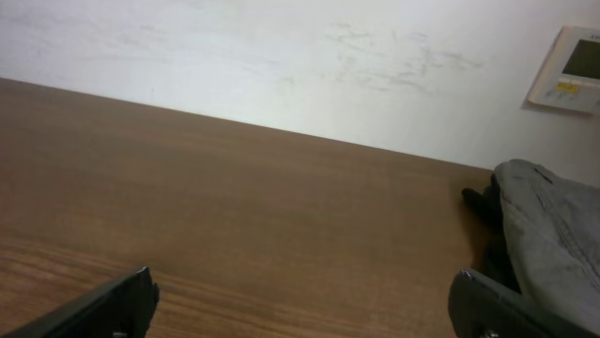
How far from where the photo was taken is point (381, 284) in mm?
321

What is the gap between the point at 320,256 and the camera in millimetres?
341

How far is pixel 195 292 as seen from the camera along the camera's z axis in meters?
0.28

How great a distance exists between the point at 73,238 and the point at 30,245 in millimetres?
33

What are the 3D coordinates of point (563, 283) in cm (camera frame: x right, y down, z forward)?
(24.5, 10.6, 29.3)

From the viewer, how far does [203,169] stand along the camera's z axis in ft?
1.47

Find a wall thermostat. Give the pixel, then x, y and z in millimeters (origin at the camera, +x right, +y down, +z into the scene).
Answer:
(583,70), at (473, -164, 523)

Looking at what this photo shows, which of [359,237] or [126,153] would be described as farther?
[126,153]

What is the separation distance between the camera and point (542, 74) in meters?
0.53

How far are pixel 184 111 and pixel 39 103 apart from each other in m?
0.24

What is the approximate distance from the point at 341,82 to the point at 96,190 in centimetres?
41.9

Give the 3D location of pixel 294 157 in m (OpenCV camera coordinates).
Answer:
(-0.009, -0.019, 0.520)

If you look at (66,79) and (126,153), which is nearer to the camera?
(126,153)

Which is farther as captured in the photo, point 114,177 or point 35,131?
point 35,131

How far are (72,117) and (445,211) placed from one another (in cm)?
60.0

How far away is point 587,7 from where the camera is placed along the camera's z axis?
0.48m

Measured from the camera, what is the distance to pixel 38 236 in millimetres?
307

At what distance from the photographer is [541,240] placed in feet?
1.10
